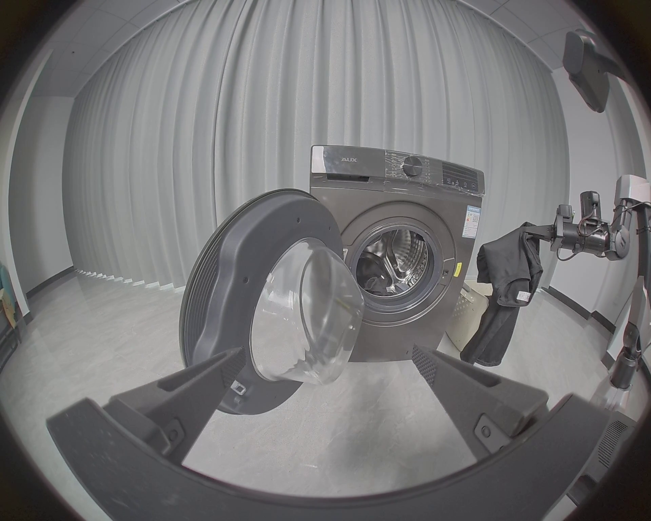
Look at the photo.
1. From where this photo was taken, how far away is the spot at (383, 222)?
That's 0.519 meters.
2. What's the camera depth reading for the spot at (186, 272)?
Estimated at 1.132 meters.
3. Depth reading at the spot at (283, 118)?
About 0.810 meters from the camera.
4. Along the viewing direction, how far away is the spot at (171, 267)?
About 1.126 meters.
